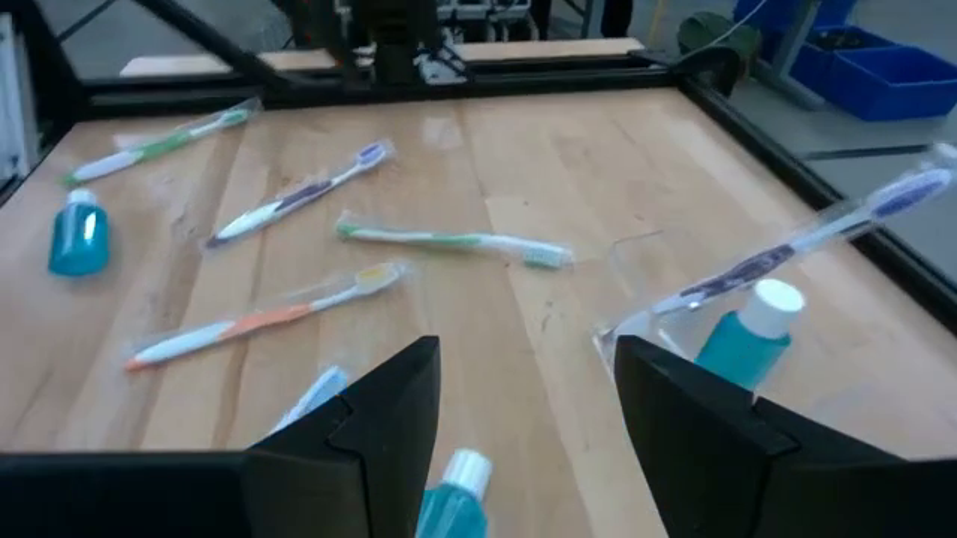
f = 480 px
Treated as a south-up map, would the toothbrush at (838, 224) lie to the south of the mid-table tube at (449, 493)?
yes
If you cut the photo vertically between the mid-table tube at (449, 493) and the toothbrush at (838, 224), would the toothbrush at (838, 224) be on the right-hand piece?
yes
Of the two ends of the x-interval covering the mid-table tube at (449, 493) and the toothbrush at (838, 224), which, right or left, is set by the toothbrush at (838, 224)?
right
